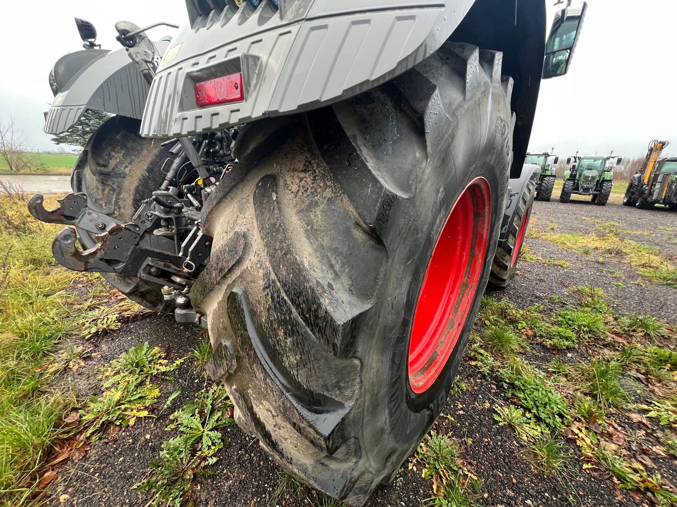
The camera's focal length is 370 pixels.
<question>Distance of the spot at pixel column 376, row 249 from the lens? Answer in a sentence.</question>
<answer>The spot at pixel column 376, row 249 lies at roughly 97cm from the camera.</answer>
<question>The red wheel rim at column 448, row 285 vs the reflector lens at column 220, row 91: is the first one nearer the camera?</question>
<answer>No.</answer>
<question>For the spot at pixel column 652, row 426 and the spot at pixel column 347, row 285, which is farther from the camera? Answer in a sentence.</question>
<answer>Given the spot at pixel column 652, row 426 and the spot at pixel column 347, row 285, the farther one from the lens is the spot at pixel column 652, row 426.</answer>
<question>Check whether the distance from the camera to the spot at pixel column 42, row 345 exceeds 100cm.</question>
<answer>Yes.</answer>
